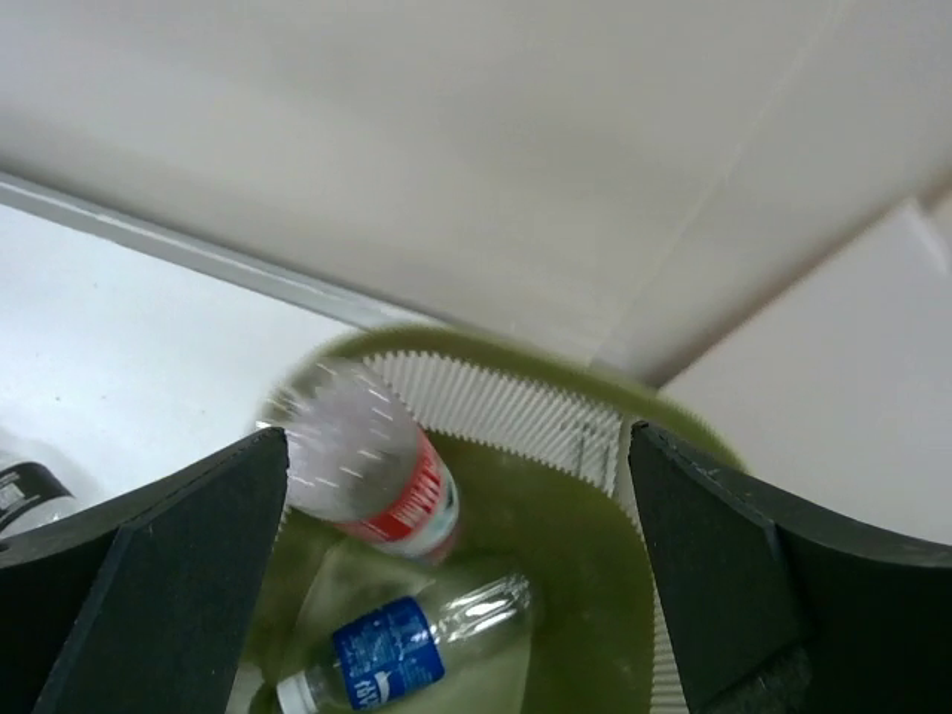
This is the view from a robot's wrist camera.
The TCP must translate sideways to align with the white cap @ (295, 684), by 126 millimeters to the left.
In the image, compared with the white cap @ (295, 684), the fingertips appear higher.
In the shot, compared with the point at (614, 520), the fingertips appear higher.
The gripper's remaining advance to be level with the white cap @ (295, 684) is 10 millimeters.
